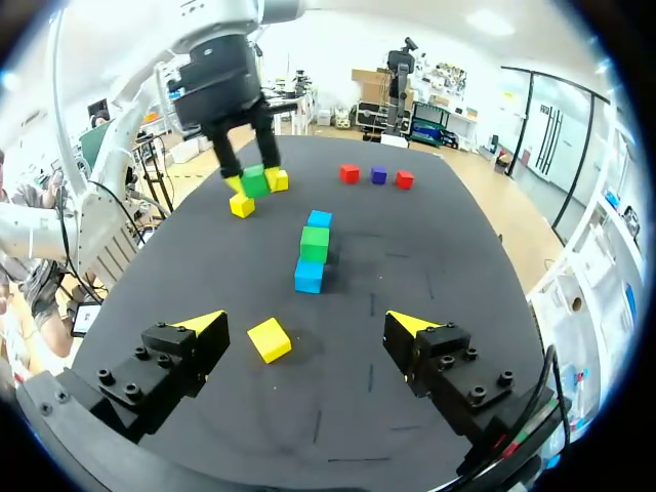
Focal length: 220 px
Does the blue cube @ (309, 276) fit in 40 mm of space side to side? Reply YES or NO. YES
